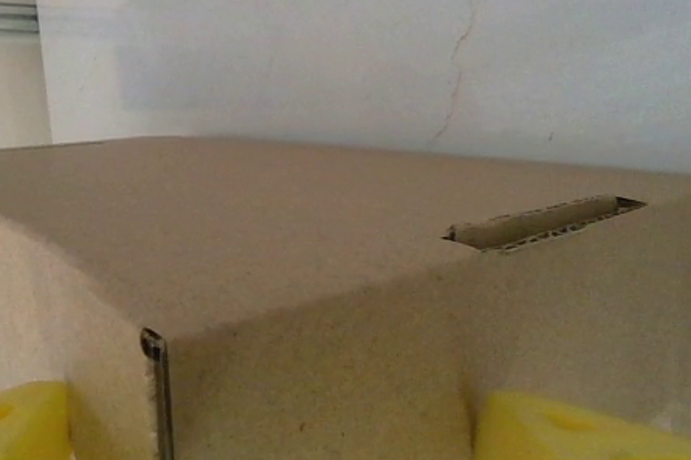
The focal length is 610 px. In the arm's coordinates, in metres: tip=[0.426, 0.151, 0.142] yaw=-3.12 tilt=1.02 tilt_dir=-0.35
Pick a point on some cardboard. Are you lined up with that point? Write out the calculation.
Cardboard: pixel (281, 327)
Going straight down, the gripper lands at: (281, 414)
Error right in the image ~ 0.014 m
Error up in the image ~ 0.020 m
Image right, in the arm's axes = (cos(yaw), sin(yaw)) = (cos(-3.12), sin(-3.12)) = (-1.000, -0.022)
Image up, in the arm's axes = (-sin(yaw), cos(yaw)) = (0.022, -1.000)
Move = error right * image right + error up * image up = 0.014 * (-1.000, -0.022) + 0.020 * (0.022, -1.000) = (-0.014, -0.020) m
New position = tip + move = (0.426, 0.151) + (-0.014, -0.020) = (0.412, 0.131) m
Distance to move = sqrt((-0.014)**2 + (-0.020)**2) = 0.024 m
Lined up (within 0.02 m)? 0.024 >= 0.02, so no
